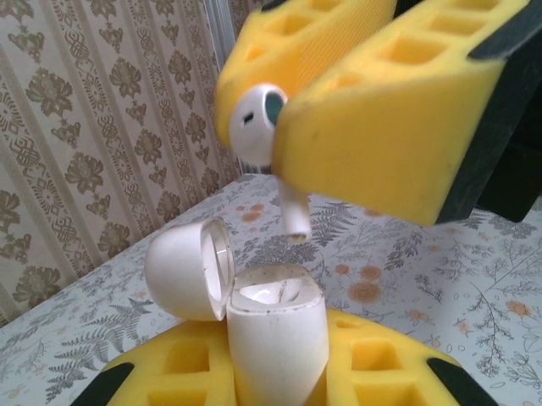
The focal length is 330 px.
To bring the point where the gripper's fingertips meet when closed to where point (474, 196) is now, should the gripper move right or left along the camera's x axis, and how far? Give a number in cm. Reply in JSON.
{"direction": "right", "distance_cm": 4.9}

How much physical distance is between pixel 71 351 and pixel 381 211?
473 mm

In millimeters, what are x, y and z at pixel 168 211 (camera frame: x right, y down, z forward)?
(-233, 17, 725)

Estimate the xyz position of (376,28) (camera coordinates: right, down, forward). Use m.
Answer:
(0.027, -0.047, 0.087)

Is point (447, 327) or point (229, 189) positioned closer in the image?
point (447, 327)

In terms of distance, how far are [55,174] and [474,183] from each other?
0.60 meters

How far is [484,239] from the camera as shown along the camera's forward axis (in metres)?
0.47

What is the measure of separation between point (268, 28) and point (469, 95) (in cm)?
4.9

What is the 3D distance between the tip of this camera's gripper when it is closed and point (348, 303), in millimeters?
334

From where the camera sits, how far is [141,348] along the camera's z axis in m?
0.07

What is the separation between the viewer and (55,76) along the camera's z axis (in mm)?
516

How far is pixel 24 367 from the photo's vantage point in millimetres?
397

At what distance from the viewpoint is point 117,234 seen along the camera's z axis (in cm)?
62.7

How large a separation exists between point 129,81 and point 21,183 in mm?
265

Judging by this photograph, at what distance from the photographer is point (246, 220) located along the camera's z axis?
2.151 ft

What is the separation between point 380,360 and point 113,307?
48.7 cm

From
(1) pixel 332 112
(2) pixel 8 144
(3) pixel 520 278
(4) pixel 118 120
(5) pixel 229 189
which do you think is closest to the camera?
(1) pixel 332 112

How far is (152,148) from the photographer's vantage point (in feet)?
2.24

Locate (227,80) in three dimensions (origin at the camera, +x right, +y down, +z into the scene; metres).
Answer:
(-0.009, -0.025, 0.066)

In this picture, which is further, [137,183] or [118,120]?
[137,183]

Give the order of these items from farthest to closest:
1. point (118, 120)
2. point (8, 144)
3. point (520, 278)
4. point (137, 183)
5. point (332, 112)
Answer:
point (137, 183)
point (118, 120)
point (8, 144)
point (520, 278)
point (332, 112)

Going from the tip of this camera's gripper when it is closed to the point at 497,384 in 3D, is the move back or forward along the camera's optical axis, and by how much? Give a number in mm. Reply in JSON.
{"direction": "forward", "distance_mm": 190}

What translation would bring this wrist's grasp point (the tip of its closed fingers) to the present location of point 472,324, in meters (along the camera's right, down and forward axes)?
(0.208, 0.093, 0.251)

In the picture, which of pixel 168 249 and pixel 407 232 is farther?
pixel 407 232

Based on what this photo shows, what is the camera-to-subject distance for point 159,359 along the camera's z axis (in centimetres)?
7.0

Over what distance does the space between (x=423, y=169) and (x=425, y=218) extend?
0.01 meters

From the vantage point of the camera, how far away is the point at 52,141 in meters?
0.52
